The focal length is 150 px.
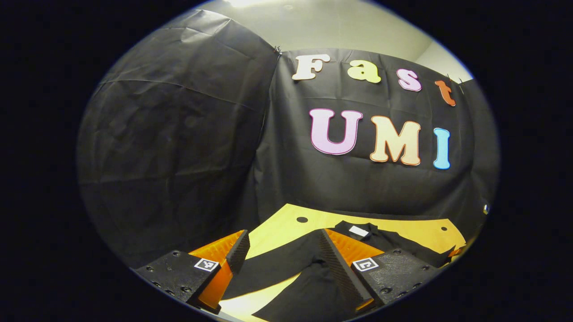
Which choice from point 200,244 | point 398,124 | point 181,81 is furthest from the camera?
point 398,124

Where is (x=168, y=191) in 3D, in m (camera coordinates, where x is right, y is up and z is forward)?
(-0.425, -0.119, 0.371)

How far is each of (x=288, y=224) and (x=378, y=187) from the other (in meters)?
0.53

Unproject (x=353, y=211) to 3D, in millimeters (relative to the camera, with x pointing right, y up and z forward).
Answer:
(394, -327, 720)

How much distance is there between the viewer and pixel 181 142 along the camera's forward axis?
417 millimetres

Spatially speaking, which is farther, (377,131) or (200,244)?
(377,131)

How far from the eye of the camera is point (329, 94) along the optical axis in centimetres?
77.4

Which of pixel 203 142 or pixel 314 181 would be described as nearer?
pixel 203 142

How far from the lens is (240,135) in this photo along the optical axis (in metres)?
0.74

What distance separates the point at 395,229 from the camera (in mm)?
427

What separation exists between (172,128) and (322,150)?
2.463 ft

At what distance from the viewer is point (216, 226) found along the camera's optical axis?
0.60 metres

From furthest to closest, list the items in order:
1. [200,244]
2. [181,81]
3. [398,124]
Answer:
1. [398,124]
2. [200,244]
3. [181,81]

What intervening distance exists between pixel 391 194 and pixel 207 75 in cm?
115.2

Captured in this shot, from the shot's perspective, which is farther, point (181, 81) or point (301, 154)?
point (301, 154)

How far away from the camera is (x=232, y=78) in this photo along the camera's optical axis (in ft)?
1.93

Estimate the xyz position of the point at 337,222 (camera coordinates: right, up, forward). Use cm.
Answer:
(22.1, -29.9, 54.0)

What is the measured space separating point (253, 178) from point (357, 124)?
2.430 ft

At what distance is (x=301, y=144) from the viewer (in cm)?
85.2

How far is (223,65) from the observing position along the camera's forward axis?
501mm

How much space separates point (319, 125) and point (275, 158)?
1.259 feet

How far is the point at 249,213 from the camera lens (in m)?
0.89

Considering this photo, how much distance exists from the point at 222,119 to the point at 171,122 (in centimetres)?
27.2
